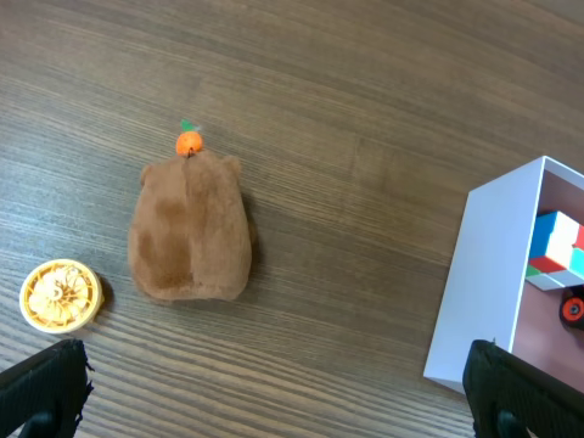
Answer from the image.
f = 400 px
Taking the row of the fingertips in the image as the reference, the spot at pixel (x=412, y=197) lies above it.
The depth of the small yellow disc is 27 cm.
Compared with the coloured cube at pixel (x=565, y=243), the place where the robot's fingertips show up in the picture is lower.
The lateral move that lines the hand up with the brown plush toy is 6 cm to the left.
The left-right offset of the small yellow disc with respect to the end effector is 15 cm to the left.
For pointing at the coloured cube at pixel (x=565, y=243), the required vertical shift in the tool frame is down.
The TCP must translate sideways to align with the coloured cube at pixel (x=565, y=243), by 25 cm to the right.
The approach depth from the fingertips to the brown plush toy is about 15 cm.
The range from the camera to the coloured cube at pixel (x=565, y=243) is 34 cm.
